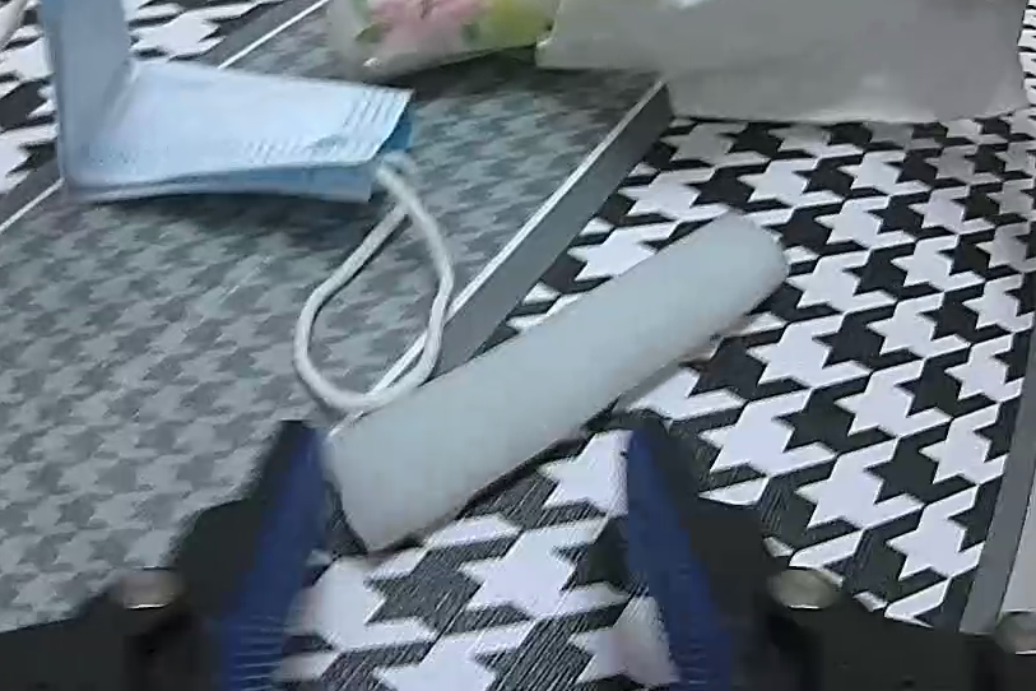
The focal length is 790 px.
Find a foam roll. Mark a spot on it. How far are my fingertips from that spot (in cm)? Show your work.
Where the fingertips would meet: pixel (470, 438), depth ≈ 13.1 cm
Foam roll: pixel (412, 465), depth ≈ 13.0 cm
Forward = object depth - fingertip depth = 13.0 - 13.1 = -0.1 cm
Right of the fingertips ≈ -1.0 cm
Down from the fingertips ≈ 0.5 cm
Total distance = sqrt(forward^2 + right^2 + down^2) = sqrt((-0.1)^2 + (-1.0)^2 + 0.5^2) = 1.1 cm
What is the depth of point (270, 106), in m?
0.182
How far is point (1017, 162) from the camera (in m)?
0.212
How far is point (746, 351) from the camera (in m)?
0.162
